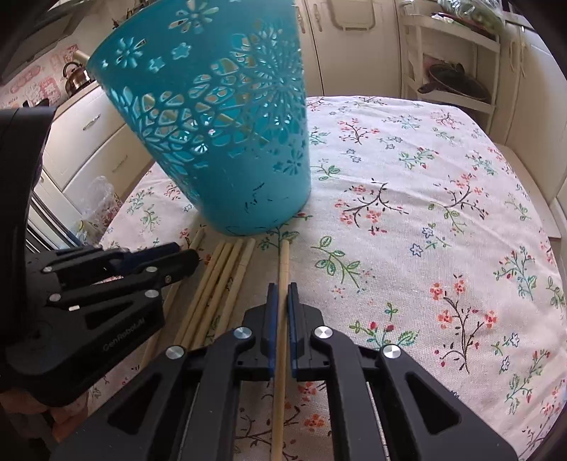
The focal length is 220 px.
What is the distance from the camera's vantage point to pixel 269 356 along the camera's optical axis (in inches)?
2.73

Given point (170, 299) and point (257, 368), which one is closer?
point (257, 368)

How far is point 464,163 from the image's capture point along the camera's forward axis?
0.17 metres

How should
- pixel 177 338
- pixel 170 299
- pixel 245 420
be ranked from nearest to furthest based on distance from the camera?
pixel 245 420 → pixel 177 338 → pixel 170 299

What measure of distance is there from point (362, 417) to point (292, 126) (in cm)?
13.7

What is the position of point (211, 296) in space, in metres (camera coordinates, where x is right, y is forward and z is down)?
(-0.051, 0.144, 0.042)

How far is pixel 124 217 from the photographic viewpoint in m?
0.23

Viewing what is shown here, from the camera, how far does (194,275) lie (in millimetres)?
155

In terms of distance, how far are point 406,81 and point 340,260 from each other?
99.1cm

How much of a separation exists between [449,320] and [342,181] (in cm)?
13.9

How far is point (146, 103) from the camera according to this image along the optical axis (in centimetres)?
7.2

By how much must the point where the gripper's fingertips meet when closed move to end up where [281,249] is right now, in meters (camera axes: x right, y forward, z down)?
(-0.003, 0.022, -0.028)

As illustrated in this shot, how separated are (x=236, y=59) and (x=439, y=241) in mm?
165

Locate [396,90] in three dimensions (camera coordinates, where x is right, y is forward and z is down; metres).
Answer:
(0.521, 0.740, -0.681)

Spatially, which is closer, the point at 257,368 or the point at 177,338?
the point at 257,368

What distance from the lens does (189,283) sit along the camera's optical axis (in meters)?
0.15

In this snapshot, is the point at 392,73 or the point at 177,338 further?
the point at 392,73

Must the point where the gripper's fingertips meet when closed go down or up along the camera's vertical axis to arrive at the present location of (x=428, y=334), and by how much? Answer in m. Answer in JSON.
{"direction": "down", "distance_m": 0.019}

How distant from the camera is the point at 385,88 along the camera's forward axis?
74.9 cm

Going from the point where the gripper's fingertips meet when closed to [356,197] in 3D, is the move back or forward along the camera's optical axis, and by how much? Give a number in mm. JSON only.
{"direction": "forward", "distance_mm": 39}

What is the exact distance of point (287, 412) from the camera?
89 millimetres

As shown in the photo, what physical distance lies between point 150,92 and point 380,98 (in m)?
0.34

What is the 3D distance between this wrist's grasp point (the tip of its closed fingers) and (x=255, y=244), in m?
0.05

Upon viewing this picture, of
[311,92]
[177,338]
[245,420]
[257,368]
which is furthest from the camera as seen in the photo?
[311,92]

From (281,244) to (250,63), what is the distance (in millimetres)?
118

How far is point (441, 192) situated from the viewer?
0.15 metres

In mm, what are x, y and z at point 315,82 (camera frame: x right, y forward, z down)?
(150, 826, -730)
